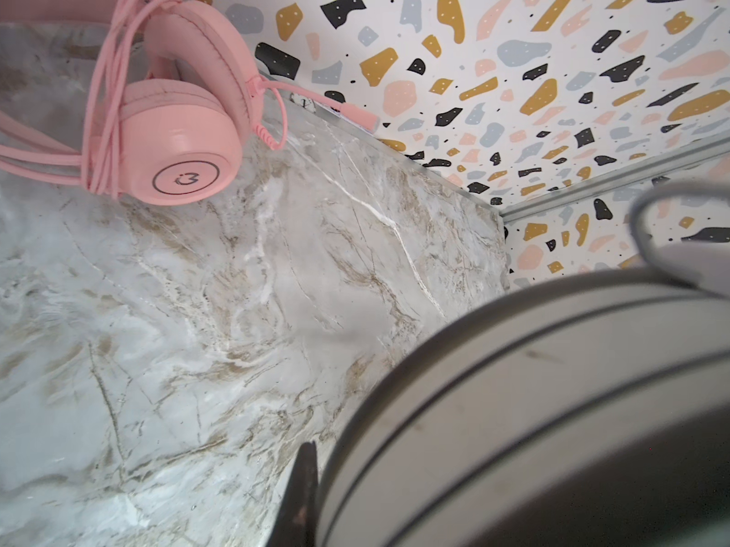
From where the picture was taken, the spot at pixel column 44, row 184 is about 0.210 m away.
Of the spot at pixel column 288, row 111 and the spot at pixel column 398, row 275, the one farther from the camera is the spot at pixel column 398, row 275.
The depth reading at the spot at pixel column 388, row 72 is 0.423 m.
